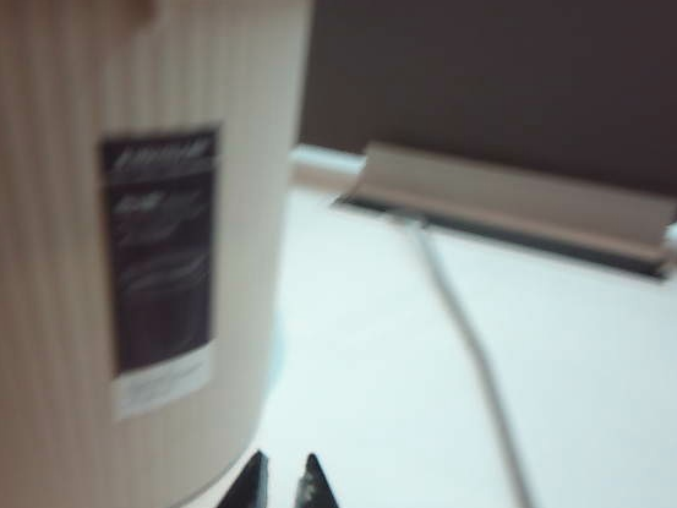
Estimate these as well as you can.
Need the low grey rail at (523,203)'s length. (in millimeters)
Probably 369 millimeters.
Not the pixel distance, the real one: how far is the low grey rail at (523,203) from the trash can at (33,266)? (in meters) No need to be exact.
Close to 0.59 meters.
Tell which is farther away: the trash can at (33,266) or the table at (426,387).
The table is the more distant one.
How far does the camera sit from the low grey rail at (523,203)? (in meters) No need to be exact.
About 0.68 meters from the camera.
